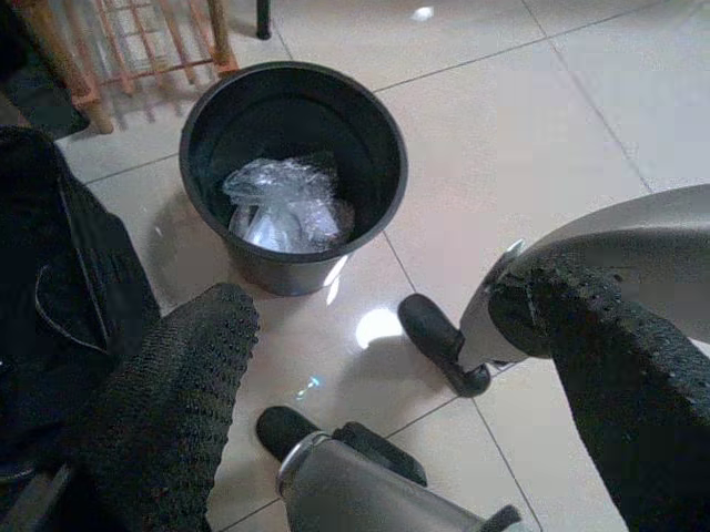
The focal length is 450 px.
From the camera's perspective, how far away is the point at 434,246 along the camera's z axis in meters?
0.757

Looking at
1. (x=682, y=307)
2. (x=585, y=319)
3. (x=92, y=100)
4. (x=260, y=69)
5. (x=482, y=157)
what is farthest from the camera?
(x=482, y=157)

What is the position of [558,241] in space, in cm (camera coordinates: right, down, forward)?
(13.2, -1.5, 29.7)

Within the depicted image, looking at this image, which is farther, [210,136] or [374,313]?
[374,313]

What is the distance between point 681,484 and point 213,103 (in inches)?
21.08

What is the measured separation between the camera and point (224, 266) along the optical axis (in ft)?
2.210

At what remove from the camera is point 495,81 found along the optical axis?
34.59 inches

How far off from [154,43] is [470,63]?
1.880 feet

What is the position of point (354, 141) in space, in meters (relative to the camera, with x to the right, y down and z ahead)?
(-0.007, -0.164, 0.603)

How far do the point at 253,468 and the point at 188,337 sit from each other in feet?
2.018

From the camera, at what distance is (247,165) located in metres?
0.625

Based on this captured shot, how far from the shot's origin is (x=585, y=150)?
34.50 inches

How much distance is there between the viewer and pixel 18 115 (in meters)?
0.661

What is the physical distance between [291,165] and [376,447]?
0.430m

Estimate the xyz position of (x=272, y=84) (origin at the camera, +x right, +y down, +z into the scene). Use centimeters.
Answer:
(-10.7, -21.8, 54.7)

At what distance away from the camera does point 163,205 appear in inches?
26.70

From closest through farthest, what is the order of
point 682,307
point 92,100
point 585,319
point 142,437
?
point 142,437
point 585,319
point 682,307
point 92,100

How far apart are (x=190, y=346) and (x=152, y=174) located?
27.32 inches

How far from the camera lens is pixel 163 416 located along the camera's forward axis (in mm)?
63

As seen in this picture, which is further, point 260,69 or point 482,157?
point 482,157

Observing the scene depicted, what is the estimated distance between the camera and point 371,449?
0.316 metres

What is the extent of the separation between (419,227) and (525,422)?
13.80 inches

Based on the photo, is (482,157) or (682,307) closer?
(682,307)
